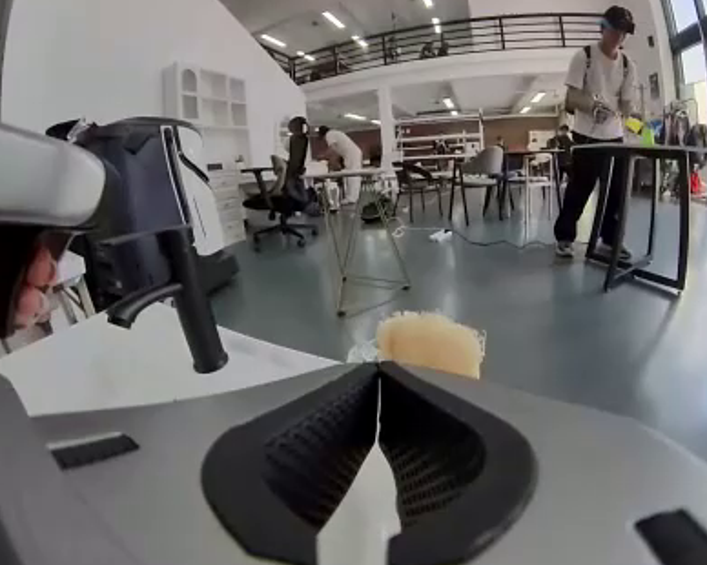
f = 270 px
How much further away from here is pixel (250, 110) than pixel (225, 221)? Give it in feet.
1.4
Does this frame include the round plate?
nope
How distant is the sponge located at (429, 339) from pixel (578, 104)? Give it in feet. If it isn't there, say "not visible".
6.3
